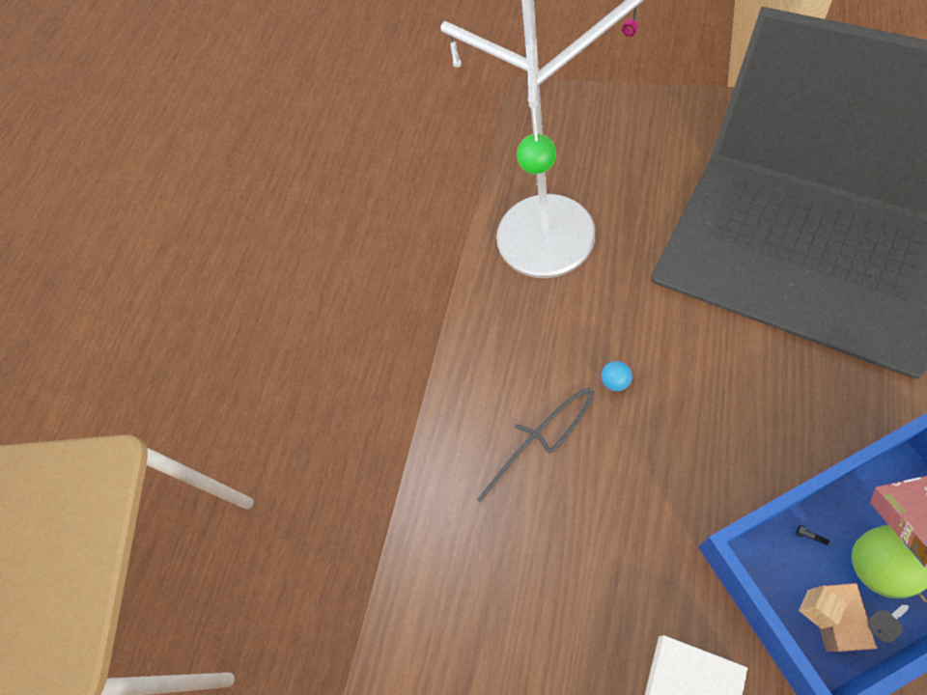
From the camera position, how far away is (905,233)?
894 millimetres

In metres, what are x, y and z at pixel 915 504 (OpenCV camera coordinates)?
(0.474, 0.164, 0.676)

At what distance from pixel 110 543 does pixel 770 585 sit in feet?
3.289

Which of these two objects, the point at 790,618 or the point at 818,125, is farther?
the point at 818,125

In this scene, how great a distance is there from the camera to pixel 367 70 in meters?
2.144

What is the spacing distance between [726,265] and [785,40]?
0.984 feet

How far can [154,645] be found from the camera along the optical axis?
145.0 centimetres

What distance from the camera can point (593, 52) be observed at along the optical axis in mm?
2018

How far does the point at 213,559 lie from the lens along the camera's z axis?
1513 mm

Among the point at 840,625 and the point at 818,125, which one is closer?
the point at 840,625

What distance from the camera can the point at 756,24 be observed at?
0.852 metres

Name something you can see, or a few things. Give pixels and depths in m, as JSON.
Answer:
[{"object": "key", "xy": [886, 624], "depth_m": 0.669}]

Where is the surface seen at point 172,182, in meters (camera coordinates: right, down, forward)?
(-0.931, -0.527, 2.064)

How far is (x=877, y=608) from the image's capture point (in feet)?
2.354

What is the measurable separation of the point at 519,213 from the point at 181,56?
1918mm

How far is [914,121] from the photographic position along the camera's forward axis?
82.9 cm

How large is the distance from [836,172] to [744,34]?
3.014 feet
